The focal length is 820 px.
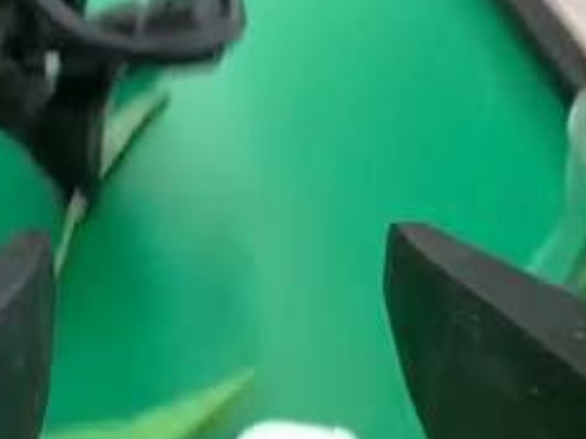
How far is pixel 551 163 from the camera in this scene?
0.426m

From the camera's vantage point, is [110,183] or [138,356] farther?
[110,183]

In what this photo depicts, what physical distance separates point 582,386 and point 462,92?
1.313 feet

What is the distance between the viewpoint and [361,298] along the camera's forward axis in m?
0.375

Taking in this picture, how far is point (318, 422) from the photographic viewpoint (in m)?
0.338

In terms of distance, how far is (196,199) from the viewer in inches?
16.19

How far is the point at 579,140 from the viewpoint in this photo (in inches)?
10.04

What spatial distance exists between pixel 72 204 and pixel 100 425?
0.114 m

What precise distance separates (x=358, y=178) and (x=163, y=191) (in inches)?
3.81

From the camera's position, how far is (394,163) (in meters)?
0.427

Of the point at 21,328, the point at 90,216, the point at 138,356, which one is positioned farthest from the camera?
the point at 90,216

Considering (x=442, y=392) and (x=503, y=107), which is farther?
(x=503, y=107)

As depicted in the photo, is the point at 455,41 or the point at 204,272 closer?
the point at 204,272

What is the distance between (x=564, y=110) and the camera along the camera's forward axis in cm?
44.9

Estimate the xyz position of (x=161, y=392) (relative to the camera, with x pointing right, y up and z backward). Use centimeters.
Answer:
(-5.5, -7.0, -34.4)

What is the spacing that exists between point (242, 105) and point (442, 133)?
0.345 feet

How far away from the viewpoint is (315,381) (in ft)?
1.146

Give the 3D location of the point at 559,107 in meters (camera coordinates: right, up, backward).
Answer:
(0.133, 0.059, -0.450)

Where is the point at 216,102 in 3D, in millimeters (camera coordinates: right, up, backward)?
(-43, 65, -457)

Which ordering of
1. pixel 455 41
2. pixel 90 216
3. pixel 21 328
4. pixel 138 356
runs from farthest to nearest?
pixel 455 41
pixel 90 216
pixel 138 356
pixel 21 328

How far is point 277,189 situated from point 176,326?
9.1 centimetres

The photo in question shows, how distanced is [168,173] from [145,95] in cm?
6.4

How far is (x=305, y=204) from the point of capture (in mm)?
410
